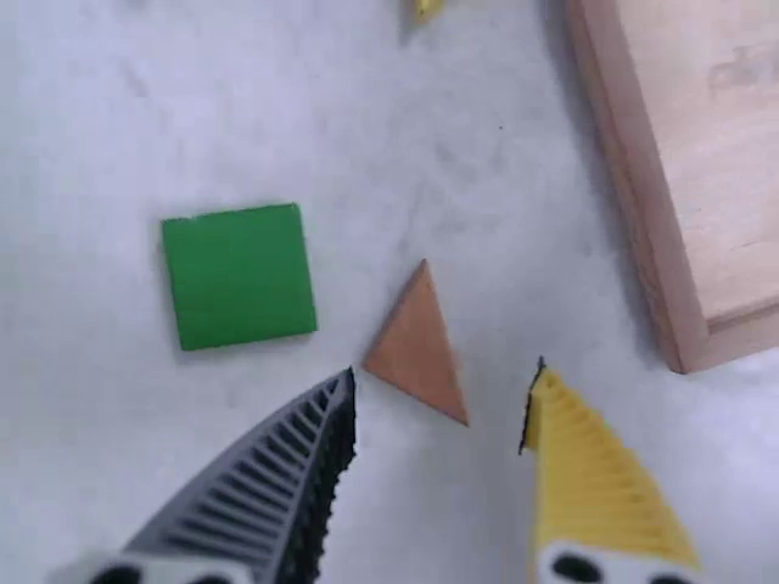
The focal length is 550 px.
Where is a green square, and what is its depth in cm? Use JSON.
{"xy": [239, 276], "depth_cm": 14.0}
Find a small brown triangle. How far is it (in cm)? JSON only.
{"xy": [418, 348], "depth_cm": 14.8}
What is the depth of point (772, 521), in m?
0.161
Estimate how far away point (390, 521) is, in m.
0.154
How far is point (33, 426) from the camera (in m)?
0.147
